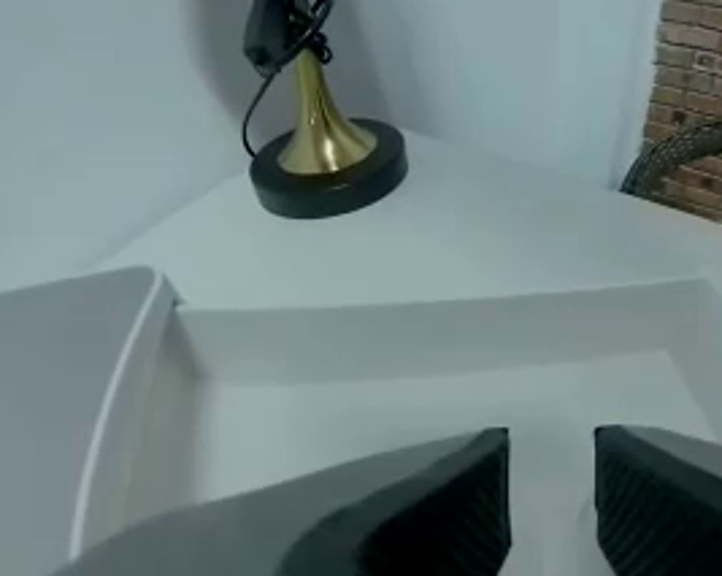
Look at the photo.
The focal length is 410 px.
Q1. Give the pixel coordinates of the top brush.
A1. The camera can't see the top brush from here.

Q2. Can the camera see the drawer right now? Write 1 for yes and 0 for no.
A2. 1

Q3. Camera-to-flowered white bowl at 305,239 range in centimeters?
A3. I don't see the flowered white bowl anywhere in the frame.

